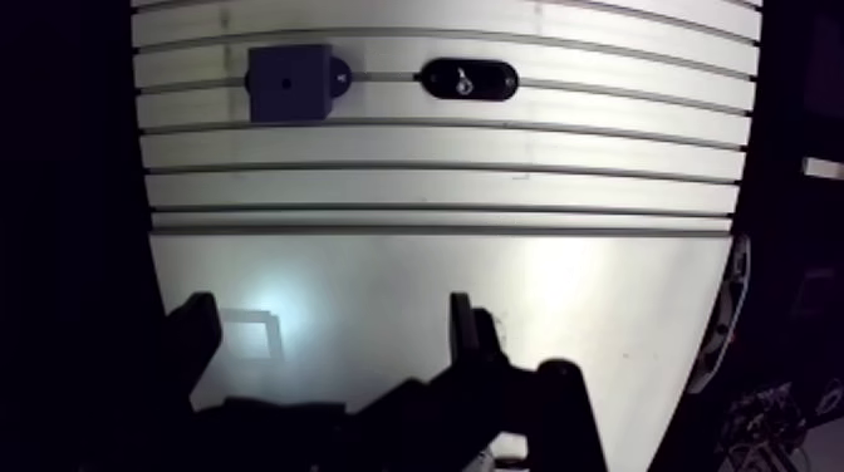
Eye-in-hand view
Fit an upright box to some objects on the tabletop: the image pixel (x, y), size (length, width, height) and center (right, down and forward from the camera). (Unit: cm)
black oval mount: [445, 78]; [10.3, 4.4, 5.2]; [5.1, -16.4, 48.5] cm

